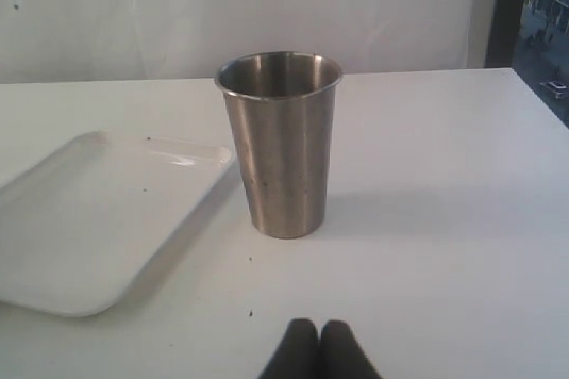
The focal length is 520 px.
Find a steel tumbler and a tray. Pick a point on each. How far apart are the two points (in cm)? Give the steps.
Steel tumbler: pixel (282, 144), depth ≈ 35.0 cm
Tray: pixel (90, 213), depth ≈ 45.0 cm
Gap across the image ≈ 17.4 cm
Depth gap = 45.0 - 35.0 = 10.0 cm
Straight-line distance = √(gap across the image² + depth gap²) = √(17.4² + 10.0²) = 20.1 cm
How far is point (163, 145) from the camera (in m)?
0.538
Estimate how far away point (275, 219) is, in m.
0.400
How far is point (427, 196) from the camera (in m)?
0.463
